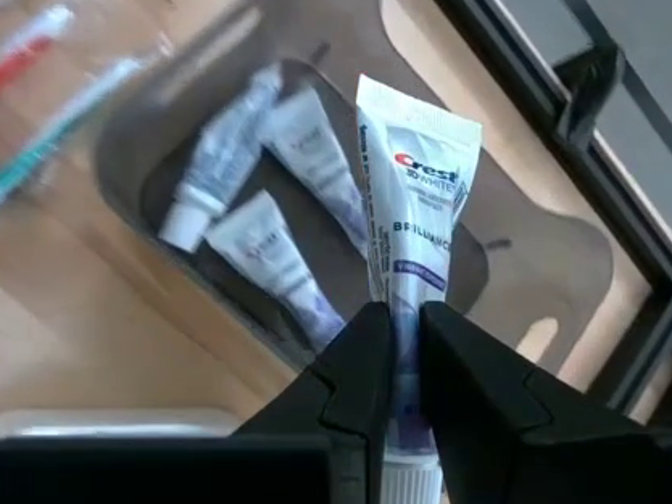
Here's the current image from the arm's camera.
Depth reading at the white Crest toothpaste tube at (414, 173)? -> 11.3 centimetres
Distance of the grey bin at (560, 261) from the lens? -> 32.8 centimetres
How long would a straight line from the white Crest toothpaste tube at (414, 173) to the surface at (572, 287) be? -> 25.9 centimetres
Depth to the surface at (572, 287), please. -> 33.0 centimetres
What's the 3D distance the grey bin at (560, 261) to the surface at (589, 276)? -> 2.6 centimetres
